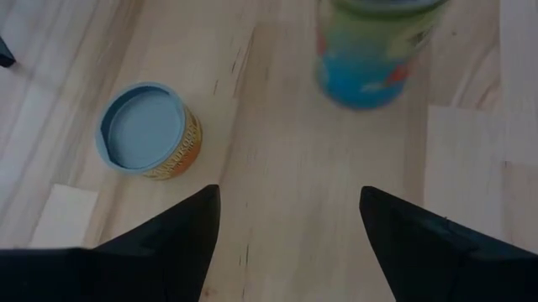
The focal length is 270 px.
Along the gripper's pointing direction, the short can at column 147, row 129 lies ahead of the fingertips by 8.3 centimeters.
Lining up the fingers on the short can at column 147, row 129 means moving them 9.5 centimeters left and 0.8 centimeters up.
